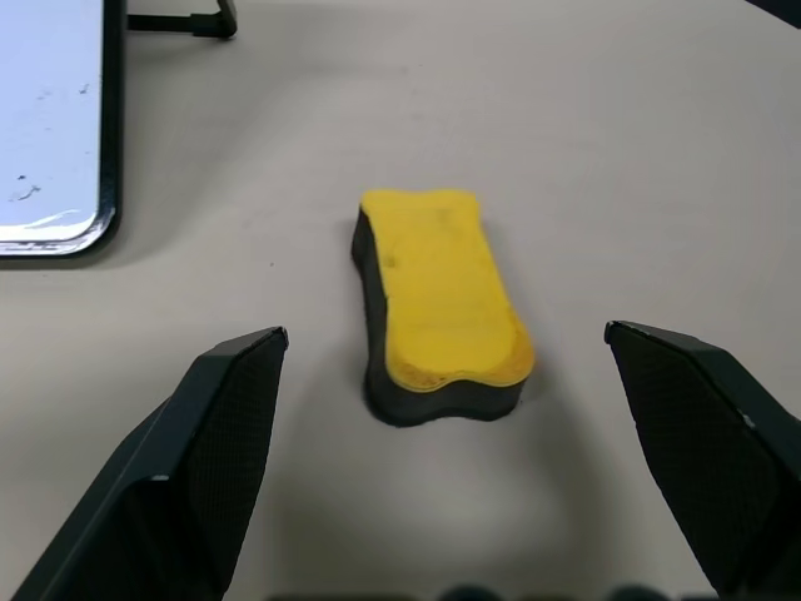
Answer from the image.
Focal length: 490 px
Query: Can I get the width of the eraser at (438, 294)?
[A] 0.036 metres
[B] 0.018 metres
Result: [A] 0.036 metres
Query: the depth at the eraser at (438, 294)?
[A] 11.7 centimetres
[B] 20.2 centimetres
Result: [A] 11.7 centimetres
